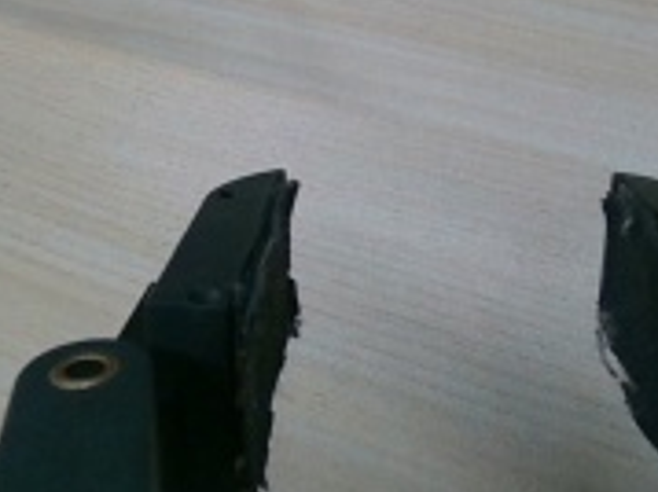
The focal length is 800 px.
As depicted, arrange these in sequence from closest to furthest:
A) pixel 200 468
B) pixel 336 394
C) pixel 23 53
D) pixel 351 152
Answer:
pixel 200 468 < pixel 336 394 < pixel 351 152 < pixel 23 53

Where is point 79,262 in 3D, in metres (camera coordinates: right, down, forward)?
(-0.052, 0.003, 0.171)

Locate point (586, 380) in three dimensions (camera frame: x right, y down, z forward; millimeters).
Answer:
(44, 23, 135)

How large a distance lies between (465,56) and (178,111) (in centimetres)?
6.6

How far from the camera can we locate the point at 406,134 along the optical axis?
16.6 cm

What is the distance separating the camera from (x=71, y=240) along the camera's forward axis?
174mm

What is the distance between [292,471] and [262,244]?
0.216ft

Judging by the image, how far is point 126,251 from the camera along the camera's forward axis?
170mm

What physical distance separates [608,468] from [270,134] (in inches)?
3.76

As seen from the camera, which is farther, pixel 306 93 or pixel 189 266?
pixel 306 93

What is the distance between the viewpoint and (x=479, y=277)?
14.8 cm

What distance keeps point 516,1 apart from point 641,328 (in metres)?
0.109

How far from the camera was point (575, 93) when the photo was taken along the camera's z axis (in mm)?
161

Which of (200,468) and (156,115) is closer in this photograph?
(200,468)

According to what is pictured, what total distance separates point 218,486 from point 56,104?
138mm

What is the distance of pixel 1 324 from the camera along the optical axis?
169mm

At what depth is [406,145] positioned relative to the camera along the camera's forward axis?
165 millimetres

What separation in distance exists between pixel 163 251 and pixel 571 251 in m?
0.082

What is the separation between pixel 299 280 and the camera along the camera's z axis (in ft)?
0.514

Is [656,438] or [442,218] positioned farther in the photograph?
[442,218]

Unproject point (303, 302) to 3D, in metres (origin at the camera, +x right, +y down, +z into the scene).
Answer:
(-0.005, 0.011, 0.155)

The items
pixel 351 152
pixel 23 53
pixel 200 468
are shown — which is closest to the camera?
pixel 200 468

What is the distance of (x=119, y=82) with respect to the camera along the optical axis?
0.192 meters
